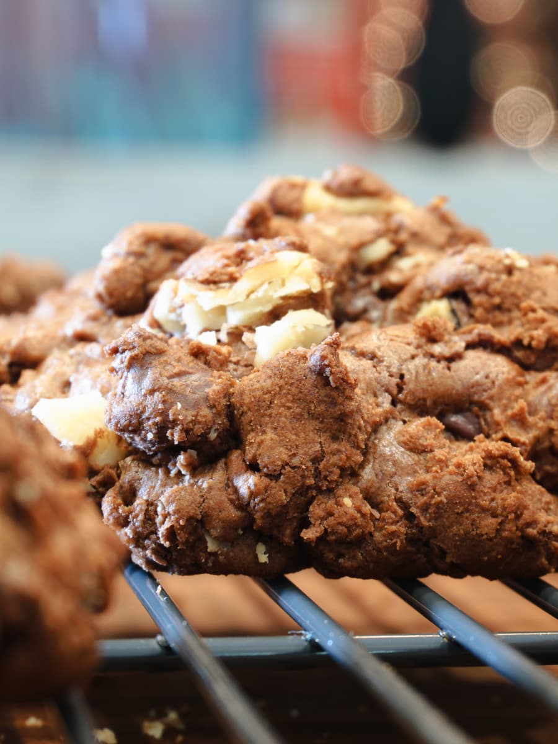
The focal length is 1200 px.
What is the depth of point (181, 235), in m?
0.184
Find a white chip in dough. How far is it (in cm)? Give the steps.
Location: (82, 425)
Edge pixels: (41, 398), (125, 456)
Size in pixels = √((125 - 41)² + (456 - 398)²) = 102 px
Actual size ≈ 1.4 cm
Depth = focal length · actual size / size in pixels = 1200 · 1.4 / 102 = 16.5 cm
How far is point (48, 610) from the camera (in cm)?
11.5
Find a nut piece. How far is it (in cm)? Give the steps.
Location: (238, 295)
Edge pixels: (155, 317), (318, 271)
Size in pixels = √((318 - 155)² + (317 - 271)²) = 169 px
Actual size ≈ 2.4 cm
Depth = focal length · actual size / size in pixels = 1200 · 2.4 / 169 = 17.0 cm
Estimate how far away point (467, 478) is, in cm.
15.7
